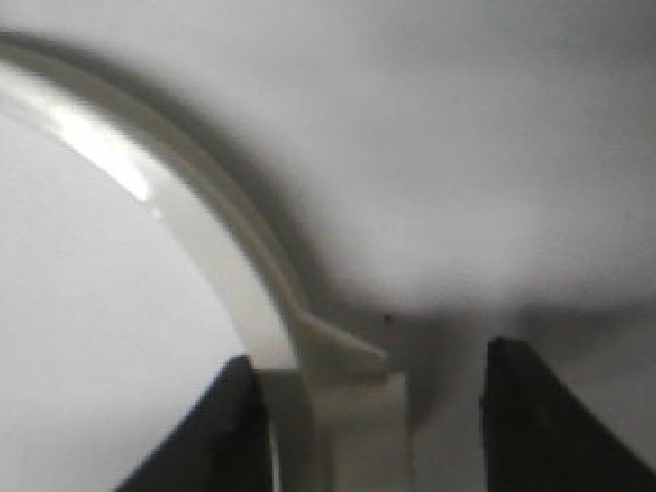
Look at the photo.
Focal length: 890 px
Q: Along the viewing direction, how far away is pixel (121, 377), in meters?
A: About 0.142 meters.
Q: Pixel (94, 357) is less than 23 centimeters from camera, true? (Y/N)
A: Y.
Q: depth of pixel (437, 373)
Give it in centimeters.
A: About 13.9 centimeters.
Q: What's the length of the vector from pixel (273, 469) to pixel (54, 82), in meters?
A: About 0.056 meters.
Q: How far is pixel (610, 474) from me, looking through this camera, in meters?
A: About 0.082 meters.
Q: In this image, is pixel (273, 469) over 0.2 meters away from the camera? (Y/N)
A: N.
